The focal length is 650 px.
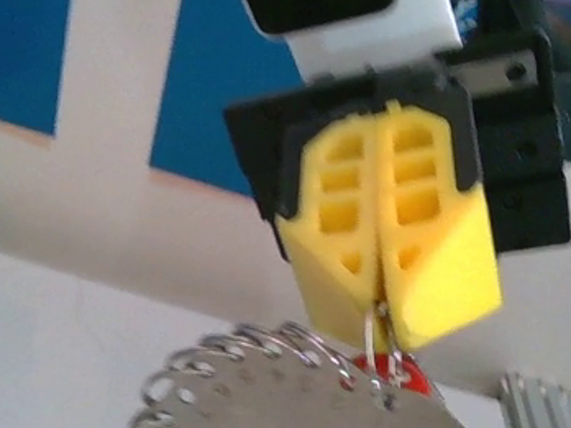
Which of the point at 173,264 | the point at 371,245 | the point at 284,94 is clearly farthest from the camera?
the point at 173,264

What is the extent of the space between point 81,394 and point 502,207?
49.7 cm

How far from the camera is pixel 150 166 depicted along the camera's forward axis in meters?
0.75

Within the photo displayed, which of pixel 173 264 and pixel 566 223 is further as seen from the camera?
pixel 173 264

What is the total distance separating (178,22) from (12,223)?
33.4cm

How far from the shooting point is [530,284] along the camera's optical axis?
750 millimetres

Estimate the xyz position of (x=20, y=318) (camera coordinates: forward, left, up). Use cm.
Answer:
(65.7, 26.7, -10.6)

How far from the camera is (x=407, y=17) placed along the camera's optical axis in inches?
7.60

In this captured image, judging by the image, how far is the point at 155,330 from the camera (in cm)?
69.8

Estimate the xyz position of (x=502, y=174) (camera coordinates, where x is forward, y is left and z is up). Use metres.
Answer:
(0.199, -0.068, 0.012)

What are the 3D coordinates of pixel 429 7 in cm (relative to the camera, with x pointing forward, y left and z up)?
(19.1, -4.3, 6.1)

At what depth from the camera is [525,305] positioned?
2.501 ft

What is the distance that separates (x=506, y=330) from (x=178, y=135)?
457mm

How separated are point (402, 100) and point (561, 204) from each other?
0.06 meters

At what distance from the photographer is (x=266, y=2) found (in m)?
0.18

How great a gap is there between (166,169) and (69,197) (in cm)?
12.8

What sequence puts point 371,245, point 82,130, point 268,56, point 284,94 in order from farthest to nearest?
1. point 82,130
2. point 268,56
3. point 284,94
4. point 371,245

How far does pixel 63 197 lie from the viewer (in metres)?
0.78

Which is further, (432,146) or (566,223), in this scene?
(566,223)

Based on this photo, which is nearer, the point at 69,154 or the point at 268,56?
the point at 268,56

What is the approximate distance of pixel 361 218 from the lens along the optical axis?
15.3cm

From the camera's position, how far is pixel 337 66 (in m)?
0.21

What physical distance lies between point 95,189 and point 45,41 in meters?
0.17
